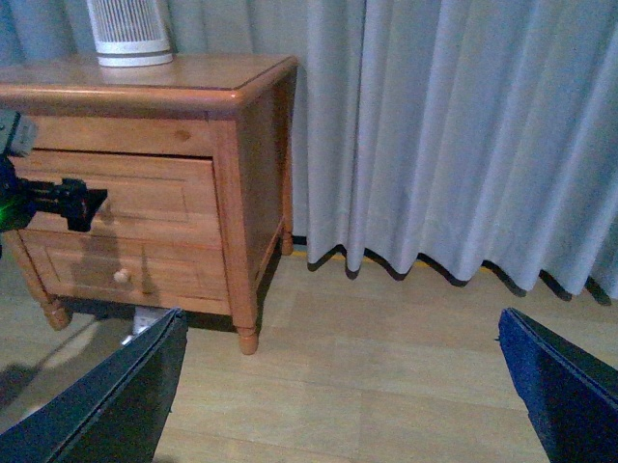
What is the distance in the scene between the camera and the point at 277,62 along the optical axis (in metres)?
0.68

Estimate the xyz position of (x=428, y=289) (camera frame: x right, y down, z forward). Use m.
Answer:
(0.293, 0.133, 0.947)

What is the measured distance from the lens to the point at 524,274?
88.7 centimetres

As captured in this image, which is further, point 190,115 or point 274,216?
point 274,216

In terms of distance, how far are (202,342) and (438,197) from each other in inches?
24.26

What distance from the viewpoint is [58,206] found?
17.10 inches

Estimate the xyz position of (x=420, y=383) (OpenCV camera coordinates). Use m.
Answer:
(0.207, 0.275, 0.713)

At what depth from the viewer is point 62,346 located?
0.78 m

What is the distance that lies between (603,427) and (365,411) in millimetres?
653

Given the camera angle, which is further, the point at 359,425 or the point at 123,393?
the point at 359,425

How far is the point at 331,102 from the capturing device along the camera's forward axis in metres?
0.81

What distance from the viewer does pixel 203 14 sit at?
0.80 meters

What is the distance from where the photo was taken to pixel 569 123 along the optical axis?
718 mm

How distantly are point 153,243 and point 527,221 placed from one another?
0.77m

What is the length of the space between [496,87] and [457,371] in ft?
1.80

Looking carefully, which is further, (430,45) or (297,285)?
(297,285)

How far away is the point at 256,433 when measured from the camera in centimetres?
62.8
